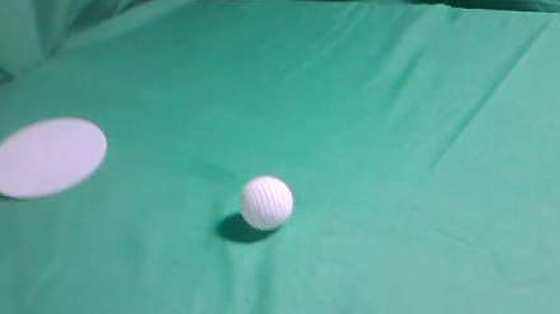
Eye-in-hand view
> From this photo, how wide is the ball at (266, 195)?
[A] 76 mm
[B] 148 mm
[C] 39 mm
C
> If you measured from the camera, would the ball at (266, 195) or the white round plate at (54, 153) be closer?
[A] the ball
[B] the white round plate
A
